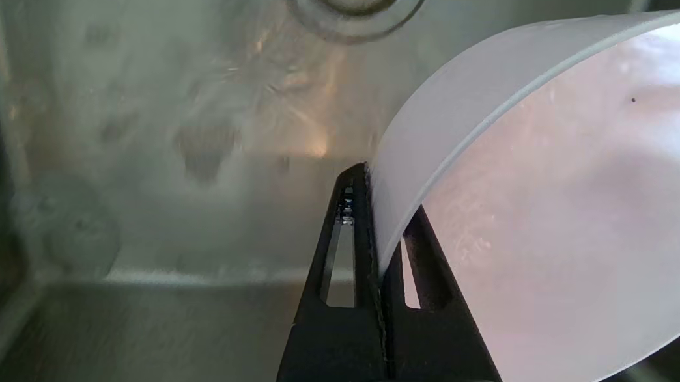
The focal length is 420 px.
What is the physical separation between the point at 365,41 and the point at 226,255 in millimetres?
199

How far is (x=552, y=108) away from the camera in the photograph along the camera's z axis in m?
0.151

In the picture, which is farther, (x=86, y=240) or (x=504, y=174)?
(x=86, y=240)

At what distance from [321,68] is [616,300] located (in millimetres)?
225

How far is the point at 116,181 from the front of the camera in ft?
1.003

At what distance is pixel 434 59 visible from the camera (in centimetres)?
32.6

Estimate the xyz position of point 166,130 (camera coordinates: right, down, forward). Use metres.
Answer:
(-0.120, -0.042, 0.290)

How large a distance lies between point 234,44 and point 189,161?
0.089 m

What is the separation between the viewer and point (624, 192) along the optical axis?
165 mm

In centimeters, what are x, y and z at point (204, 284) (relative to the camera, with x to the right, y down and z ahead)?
(-11.5, 7.9, 35.2)

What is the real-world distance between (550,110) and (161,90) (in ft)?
0.764

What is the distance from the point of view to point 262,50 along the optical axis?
0.931 ft

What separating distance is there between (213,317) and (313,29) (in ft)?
0.746

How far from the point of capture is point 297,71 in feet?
0.981

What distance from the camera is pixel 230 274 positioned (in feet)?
1.169

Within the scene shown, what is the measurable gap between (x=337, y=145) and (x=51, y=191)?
0.215 metres

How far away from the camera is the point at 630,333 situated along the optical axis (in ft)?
0.533

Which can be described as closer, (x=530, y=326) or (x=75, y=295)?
(x=530, y=326)

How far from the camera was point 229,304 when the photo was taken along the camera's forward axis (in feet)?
1.117

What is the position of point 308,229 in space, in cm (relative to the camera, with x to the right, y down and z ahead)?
(-2.7, 3.3, 36.1)
